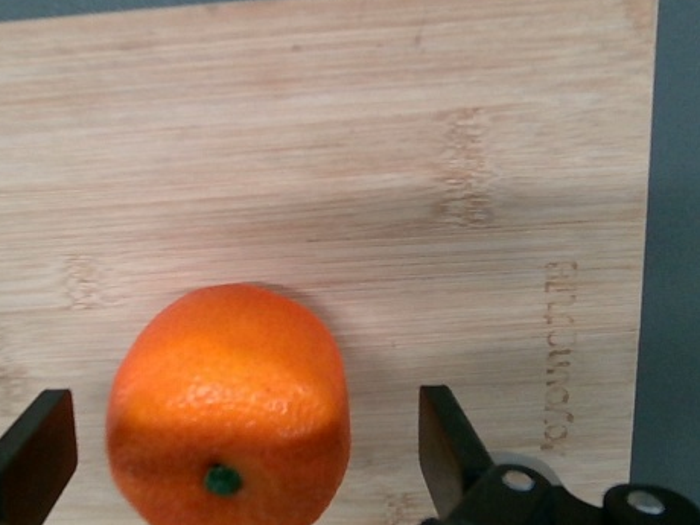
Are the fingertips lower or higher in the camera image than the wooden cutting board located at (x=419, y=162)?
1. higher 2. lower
2
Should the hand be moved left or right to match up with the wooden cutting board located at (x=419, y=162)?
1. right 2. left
1
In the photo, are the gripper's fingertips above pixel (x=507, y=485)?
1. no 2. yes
2
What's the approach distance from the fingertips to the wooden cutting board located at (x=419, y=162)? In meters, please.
0.021 meters
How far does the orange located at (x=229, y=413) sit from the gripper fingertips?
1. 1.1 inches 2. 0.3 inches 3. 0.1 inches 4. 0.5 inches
1
